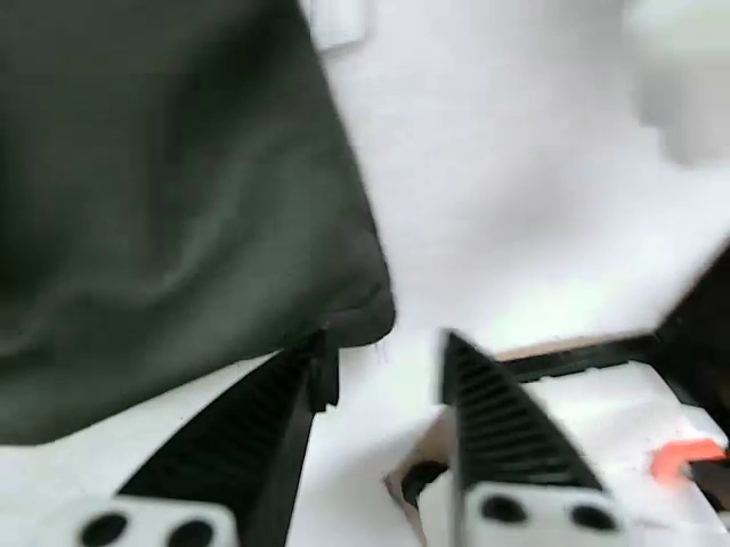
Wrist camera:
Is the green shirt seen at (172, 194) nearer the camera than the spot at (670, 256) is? yes
